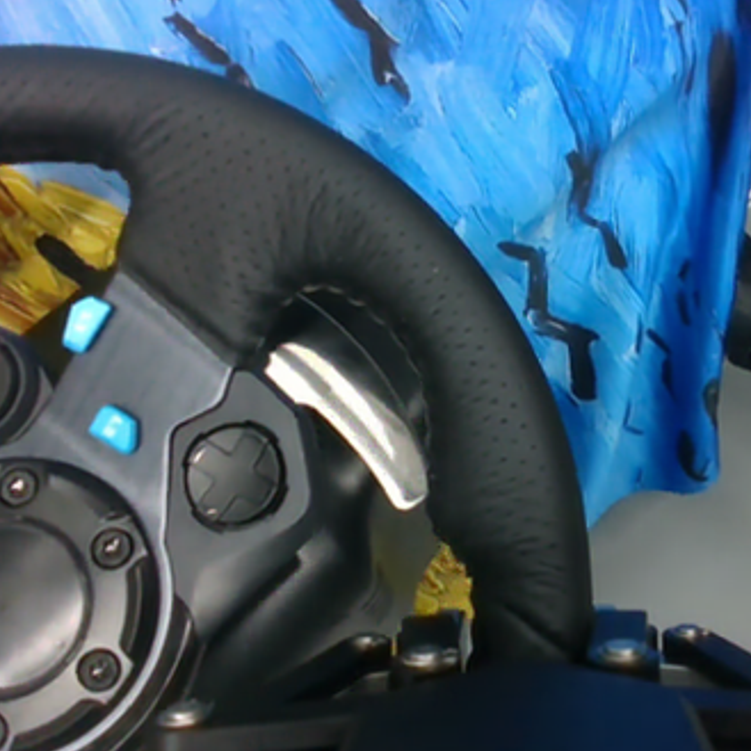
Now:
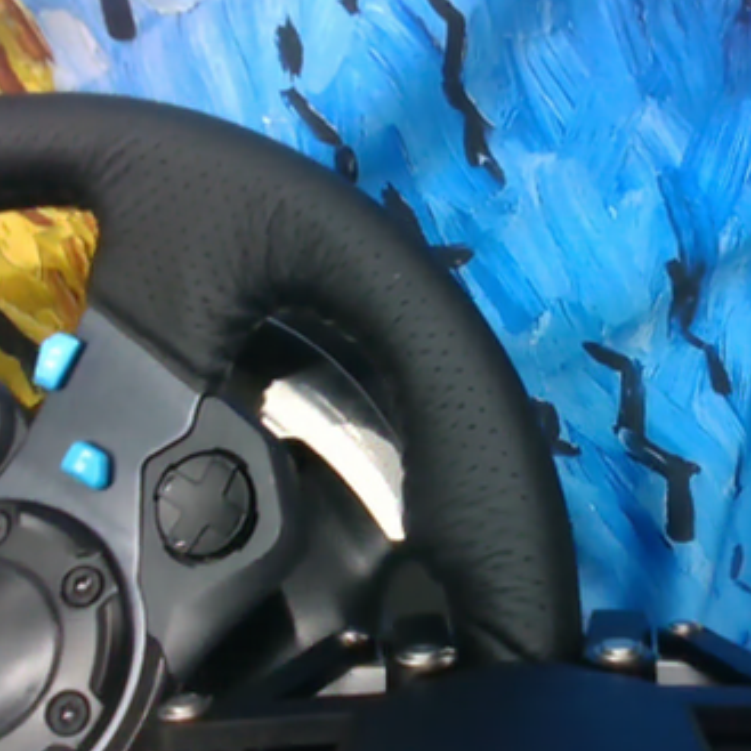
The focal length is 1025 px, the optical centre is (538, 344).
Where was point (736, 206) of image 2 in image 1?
[624, 90]
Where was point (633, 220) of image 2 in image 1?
[532, 117]
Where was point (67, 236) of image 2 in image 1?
out of view
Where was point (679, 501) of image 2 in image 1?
[580, 364]
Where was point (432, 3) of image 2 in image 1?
out of view
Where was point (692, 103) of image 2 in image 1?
out of view
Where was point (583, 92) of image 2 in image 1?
out of view
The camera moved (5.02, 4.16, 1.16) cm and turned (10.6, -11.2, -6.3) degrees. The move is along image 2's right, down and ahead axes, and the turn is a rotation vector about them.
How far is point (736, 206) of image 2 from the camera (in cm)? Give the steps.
Match in image 1: (624, 90)
Lens distortion: small
Corrected for the turn = (624, 90) rotated by (-10.6, 11.2, 6.3) degrees = (844, 301)
Parallax in x = 844 − 736 = 108 px
Pixels from centre = 844 − 538 = 306 px
Depth = (focal length × move right − pixels from centre × move ahead) / parallax = (1025 × 5.02 − 306 × 1.16) / 108 = (5145.5 − 354.96) / 108 = 4790.54 / 108 = 44.4 cm
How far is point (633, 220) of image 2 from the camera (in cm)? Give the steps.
Match in image 1: (532, 117)
Lens distortion: small
Corrected for the turn = (532, 117) rotated by (-10.6, 11.2, 6.3) degrees = (747, 320)
Parallax in x = 747 − 633 = 114 px
Pixels from centre = 747 − 538 = 209 px
Depth = (focal length × move right − pixels from centre × move ahead) / parallax = (1025 × 5.02 − 209 × 1.16) / 114 = (5145.5 − 242.44) / 114 = 4903.06 / 114 = 43.0 cm
